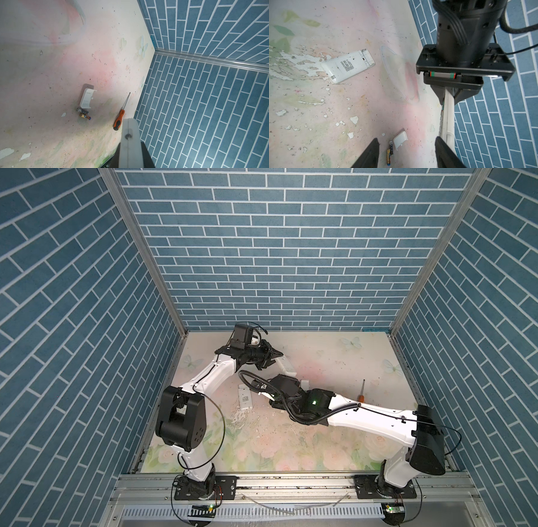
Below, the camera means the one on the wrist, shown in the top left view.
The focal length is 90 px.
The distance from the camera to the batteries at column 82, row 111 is 27.4 centimetres.
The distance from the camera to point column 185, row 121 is 64.2 centimetres.
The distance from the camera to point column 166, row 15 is 41.1 centimetres.
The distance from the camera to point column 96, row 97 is 31.5 centimetres.
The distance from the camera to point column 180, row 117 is 65.6 centimetres.
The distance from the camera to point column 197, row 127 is 61.1 centimetres.
